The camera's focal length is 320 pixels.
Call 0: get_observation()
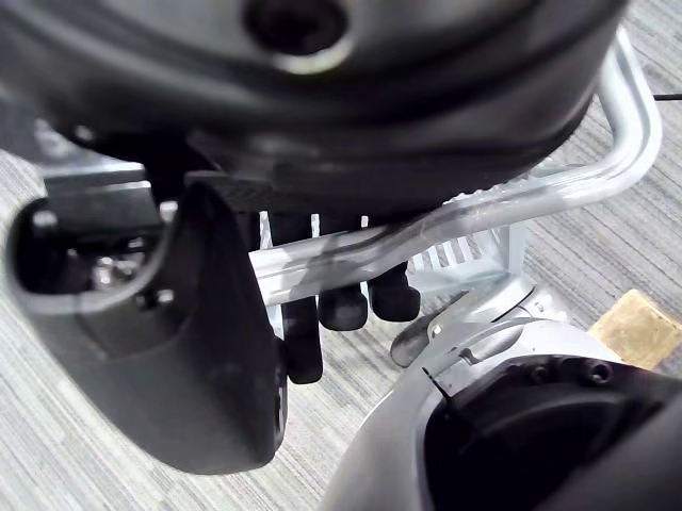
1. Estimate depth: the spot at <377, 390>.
Approx. 24.3 inches.
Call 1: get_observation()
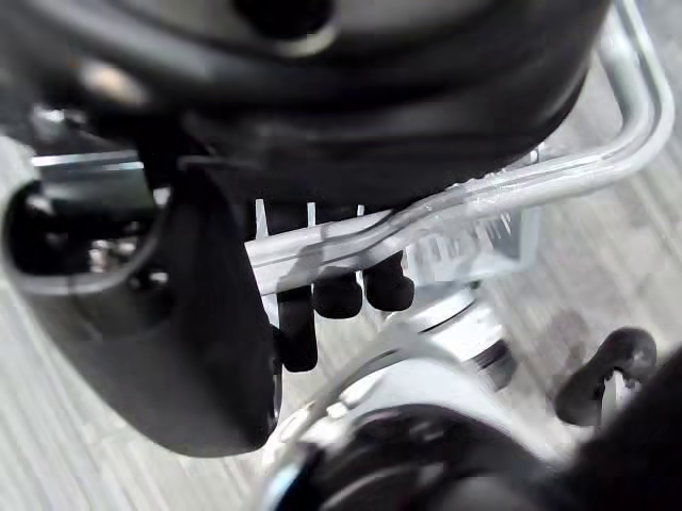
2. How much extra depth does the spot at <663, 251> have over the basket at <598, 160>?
Approx. 15.4 inches.
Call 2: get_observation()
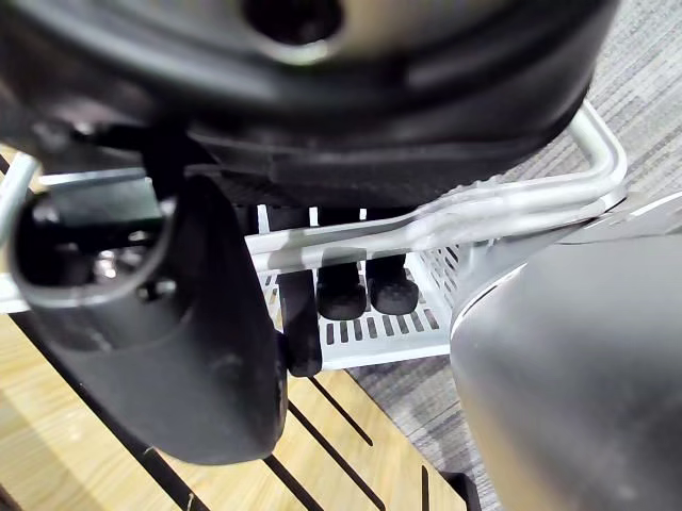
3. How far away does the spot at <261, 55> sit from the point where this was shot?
Approx. 1.6 inches.
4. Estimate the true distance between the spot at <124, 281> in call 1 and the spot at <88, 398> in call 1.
Approx. 40.4 inches.
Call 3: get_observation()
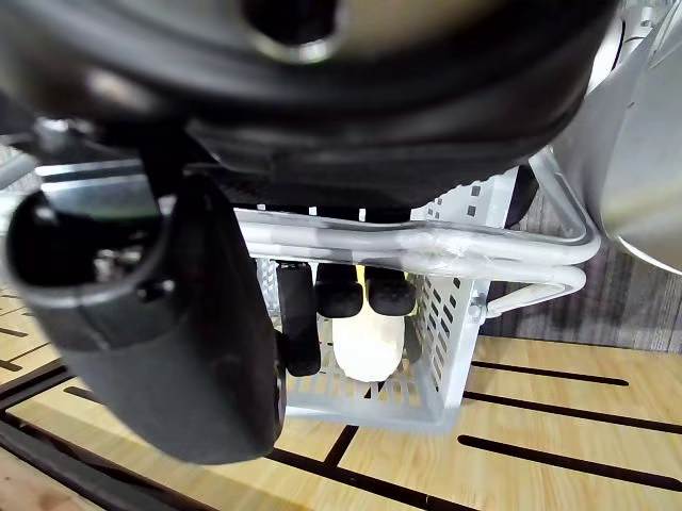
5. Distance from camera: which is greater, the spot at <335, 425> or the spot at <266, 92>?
The spot at <335, 425>.
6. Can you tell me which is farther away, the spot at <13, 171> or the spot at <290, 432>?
The spot at <290, 432>.
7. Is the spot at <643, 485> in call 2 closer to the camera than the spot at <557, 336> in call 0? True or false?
True.
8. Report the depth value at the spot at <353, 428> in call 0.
Approx. 24.7 inches.
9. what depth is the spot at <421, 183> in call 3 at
Approx. 2.6 inches.
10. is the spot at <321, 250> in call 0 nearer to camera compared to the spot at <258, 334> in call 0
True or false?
False.
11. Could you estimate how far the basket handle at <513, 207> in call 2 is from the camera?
Approx. 3.4 inches.
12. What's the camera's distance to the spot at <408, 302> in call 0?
Approx. 4.6 inches.
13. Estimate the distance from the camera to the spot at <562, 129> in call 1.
Approx. 21.5 inches.
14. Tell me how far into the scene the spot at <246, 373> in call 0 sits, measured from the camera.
Approx. 2.5 inches.
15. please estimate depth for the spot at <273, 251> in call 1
Approx. 3.7 inches.
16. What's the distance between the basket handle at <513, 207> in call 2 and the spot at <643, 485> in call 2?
Approx. 2.7 inches.
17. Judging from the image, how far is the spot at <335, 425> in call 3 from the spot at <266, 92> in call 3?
Approx. 15.1 inches.
